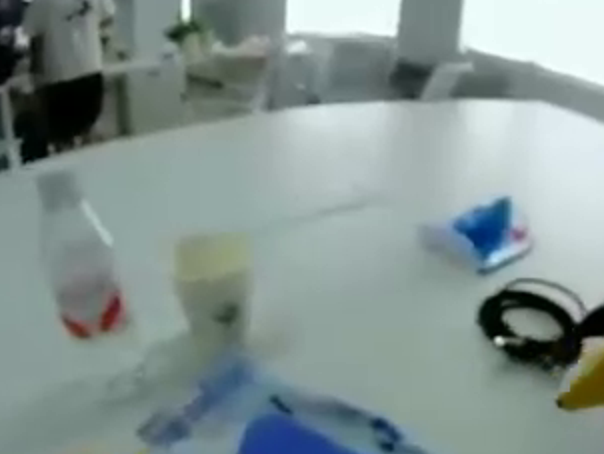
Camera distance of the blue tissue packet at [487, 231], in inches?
It's 18.7 in away.

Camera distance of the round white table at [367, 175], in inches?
It's 27.2 in away.

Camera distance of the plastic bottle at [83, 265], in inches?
It's 9.3 in away.

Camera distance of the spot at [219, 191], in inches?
It's 24.6 in away.

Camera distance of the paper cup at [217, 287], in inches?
It's 11.5 in away.

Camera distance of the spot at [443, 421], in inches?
It's 10.3 in away.

